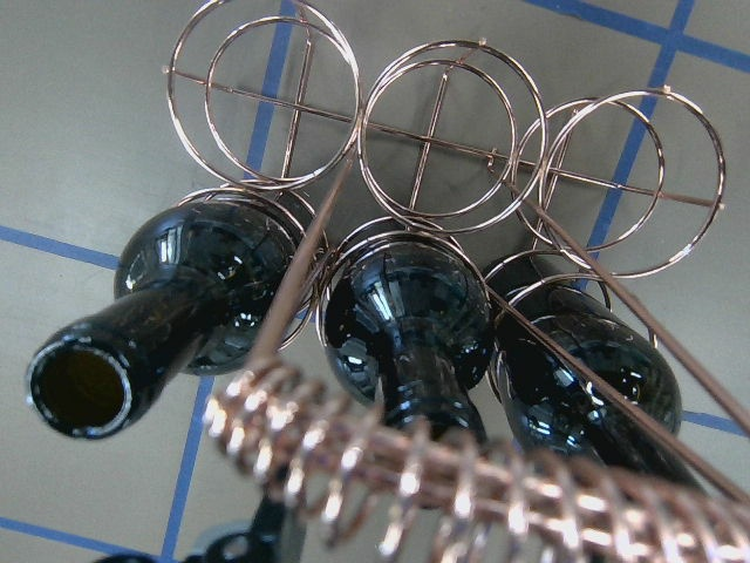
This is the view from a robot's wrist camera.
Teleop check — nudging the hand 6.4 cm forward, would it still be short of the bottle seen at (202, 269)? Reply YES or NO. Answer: NO
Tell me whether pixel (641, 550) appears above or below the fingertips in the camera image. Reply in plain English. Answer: Pixel (641, 550) appears below the fingertips in the camera image.
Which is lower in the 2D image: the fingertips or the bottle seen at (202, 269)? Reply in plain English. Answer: The fingertips are lower in the 2D image.
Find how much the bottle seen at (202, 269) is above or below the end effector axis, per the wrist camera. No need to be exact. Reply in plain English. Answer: You need 6 cm up.
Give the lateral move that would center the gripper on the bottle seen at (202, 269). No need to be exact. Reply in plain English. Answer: Roughly 7 cm left for the bottle seen at (202, 269).
